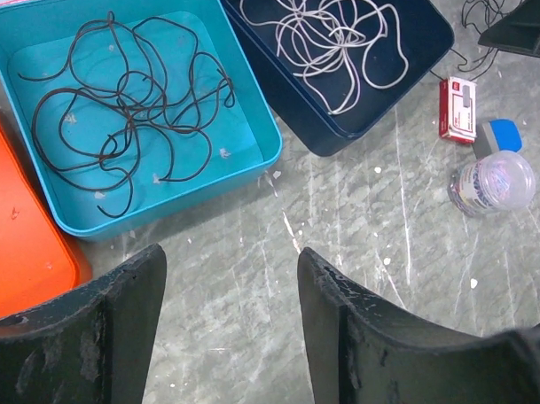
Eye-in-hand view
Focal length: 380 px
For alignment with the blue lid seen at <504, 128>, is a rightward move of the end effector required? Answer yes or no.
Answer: yes
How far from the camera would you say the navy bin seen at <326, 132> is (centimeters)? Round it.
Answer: 34 cm
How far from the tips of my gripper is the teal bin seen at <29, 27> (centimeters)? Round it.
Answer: 29 cm
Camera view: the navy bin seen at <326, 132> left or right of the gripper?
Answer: right
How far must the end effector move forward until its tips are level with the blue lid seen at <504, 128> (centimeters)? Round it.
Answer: 26 cm
